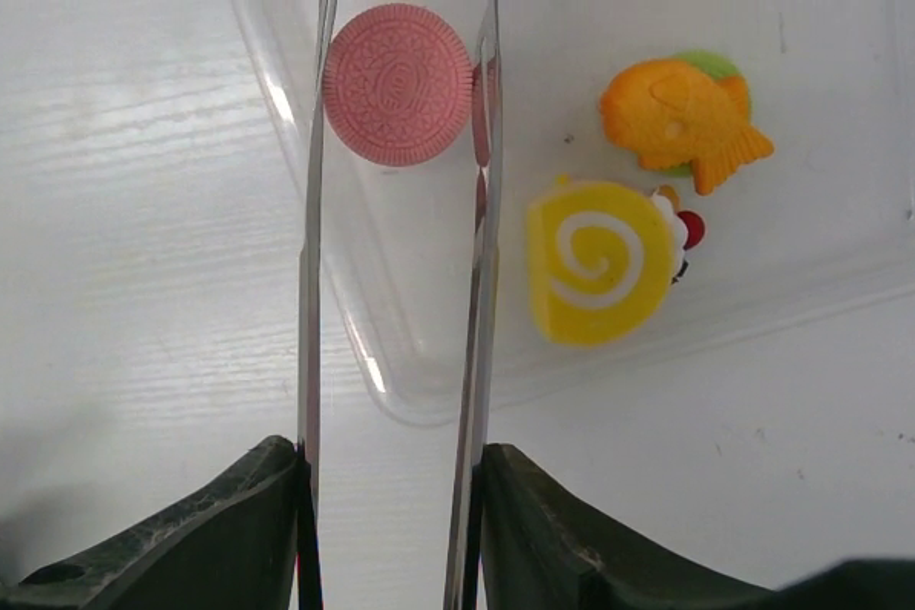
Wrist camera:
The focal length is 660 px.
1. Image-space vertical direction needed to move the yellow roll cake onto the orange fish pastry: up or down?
up
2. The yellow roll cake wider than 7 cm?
no
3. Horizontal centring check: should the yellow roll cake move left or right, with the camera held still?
left
